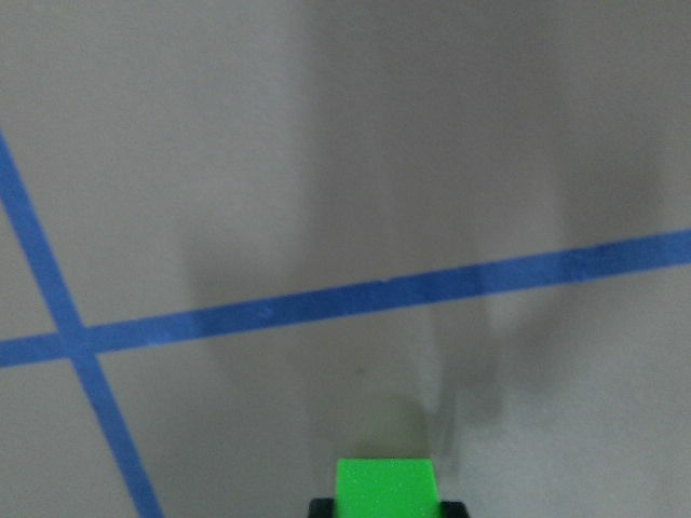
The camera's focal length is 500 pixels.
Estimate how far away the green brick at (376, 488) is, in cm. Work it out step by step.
Real size ≈ 3.1 cm
Opposite edges: (336, 488), (436, 488)
Apparent size = 436 - 336 = 100 px
Depth = focal length · real size / apparent size = 500 · 3.1 / 100 = 15.5 cm
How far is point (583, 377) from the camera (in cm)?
15.7
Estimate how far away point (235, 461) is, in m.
0.182
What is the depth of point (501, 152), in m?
0.139
